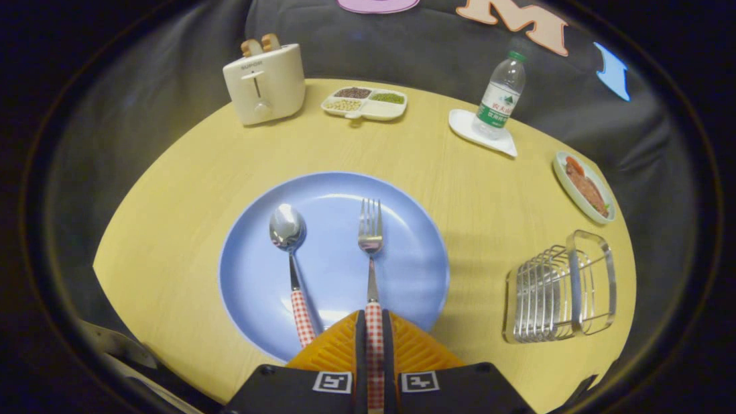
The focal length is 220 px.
> I need to know which of the toaster at pixel 264,84 and the blue plate at pixel 335,199 is farther from the camera.
1. the toaster
2. the blue plate
1
> Depth reading at the bottle at pixel 501,95?
1. 28.6 centimetres
2. 13.8 centimetres
1
> I'd like the distance from the camera to the round wooden table at pixel 211,178.
1. 14.1 centimetres
2. 6.8 centimetres
3. 3.3 centimetres
4. 29.0 centimetres
4
> Estimate the camera's range to the divided tray at pixel 365,103.
1. 39.8 centimetres
2. 28.1 centimetres
1
